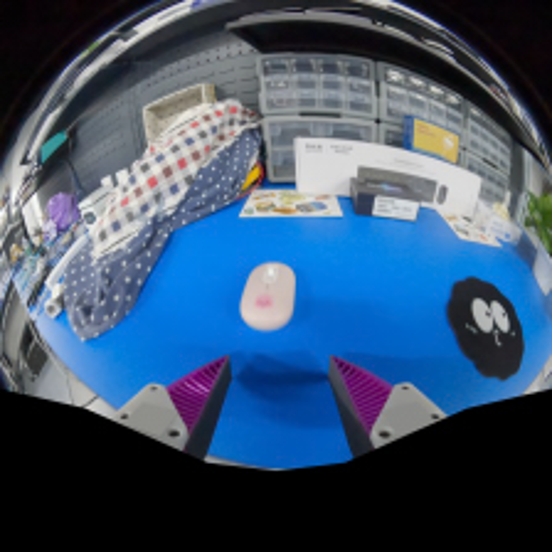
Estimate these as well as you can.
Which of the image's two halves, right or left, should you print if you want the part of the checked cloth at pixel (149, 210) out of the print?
Right.

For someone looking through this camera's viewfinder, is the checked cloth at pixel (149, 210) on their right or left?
Left.

